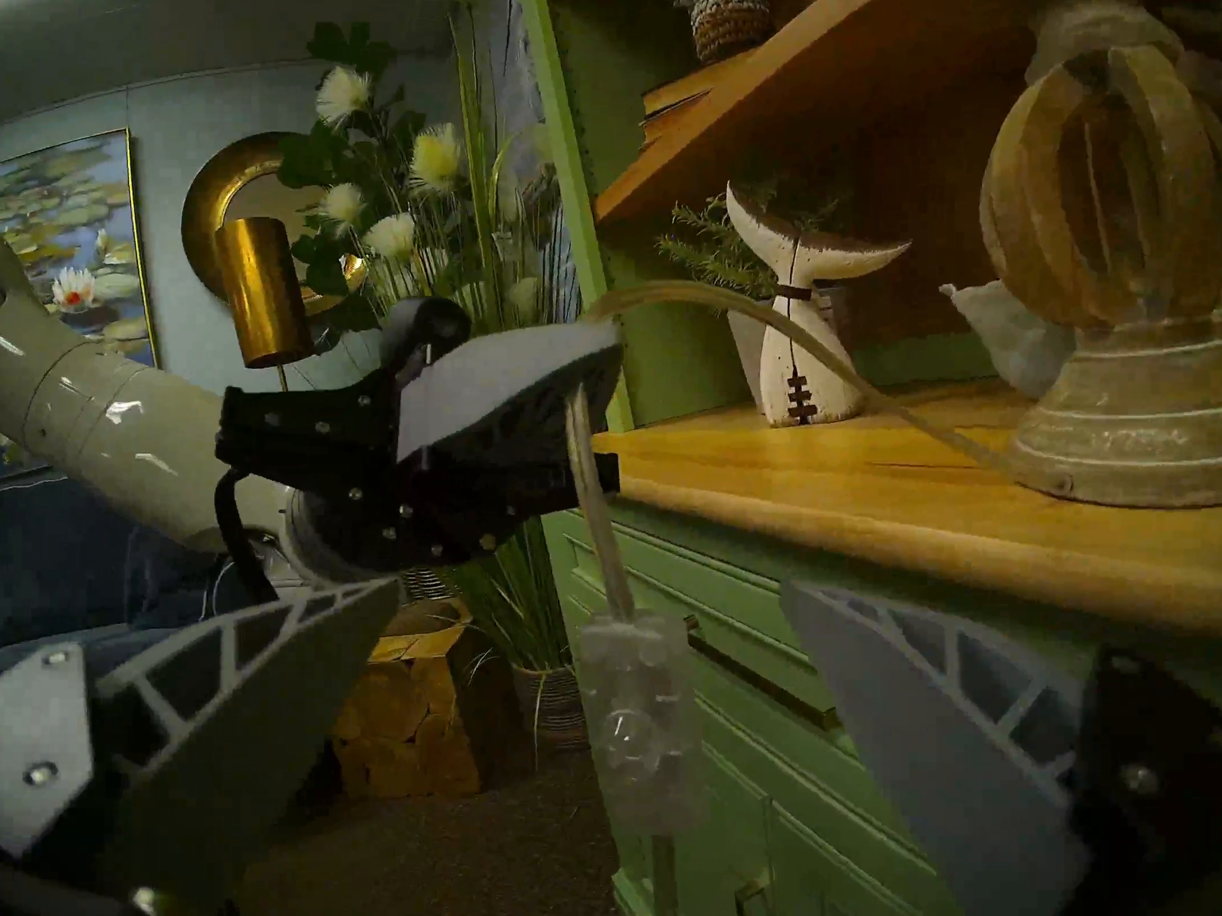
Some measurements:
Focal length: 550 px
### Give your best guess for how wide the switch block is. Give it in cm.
2.6 cm

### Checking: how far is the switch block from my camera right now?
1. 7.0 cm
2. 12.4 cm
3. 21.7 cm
2.

